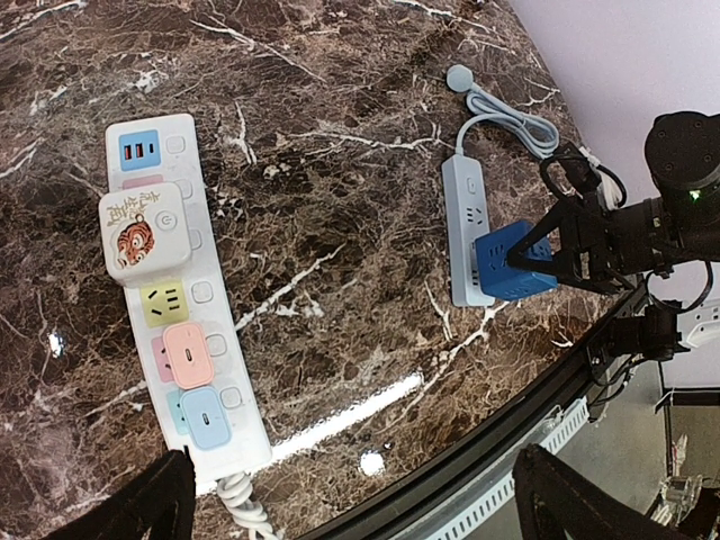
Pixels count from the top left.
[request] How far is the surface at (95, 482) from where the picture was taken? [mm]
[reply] The camera is 238 mm from the surface at (95, 482).
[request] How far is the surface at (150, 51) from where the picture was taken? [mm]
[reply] The camera is 314 mm from the surface at (150, 51).
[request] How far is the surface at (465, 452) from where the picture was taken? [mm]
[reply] The camera is 391 mm from the surface at (465, 452).
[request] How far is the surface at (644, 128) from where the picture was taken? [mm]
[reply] The camera is 556 mm from the surface at (644, 128).
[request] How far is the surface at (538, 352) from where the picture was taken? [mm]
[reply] The camera is 465 mm from the surface at (538, 352).
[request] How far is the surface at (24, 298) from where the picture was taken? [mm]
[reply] The camera is 239 mm from the surface at (24, 298).
